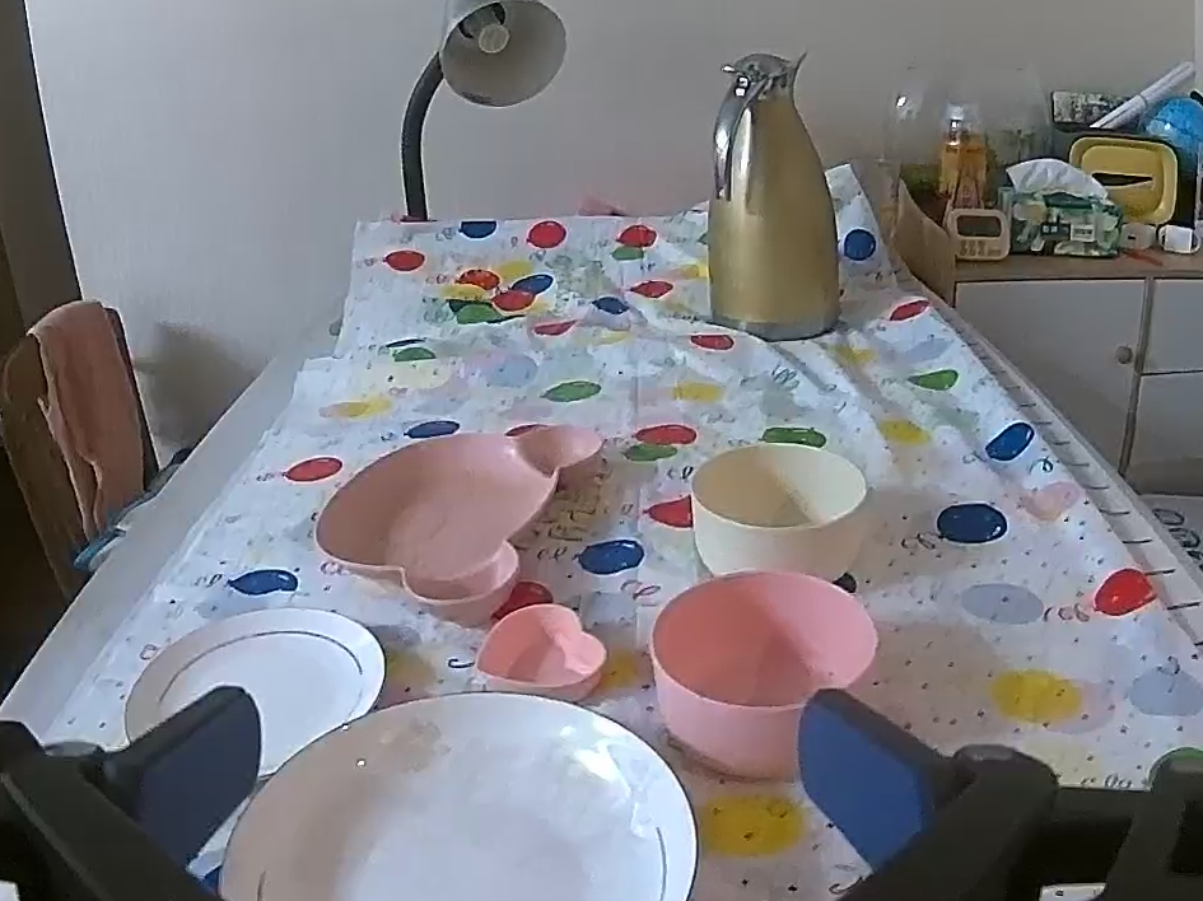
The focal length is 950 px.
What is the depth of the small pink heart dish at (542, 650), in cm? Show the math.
Physical size ≈ 7.1 cm
Edge pixels: (484, 640), (606, 657)
Apparent size = √((606 − 484)² + (657 − 640)²) = 123 px
Distance = focal length × physical size / apparent size = 950 × 7.1 / 123 = 54.8 cm
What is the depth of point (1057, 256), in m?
1.06
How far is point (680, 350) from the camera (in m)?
0.92
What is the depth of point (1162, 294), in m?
1.03
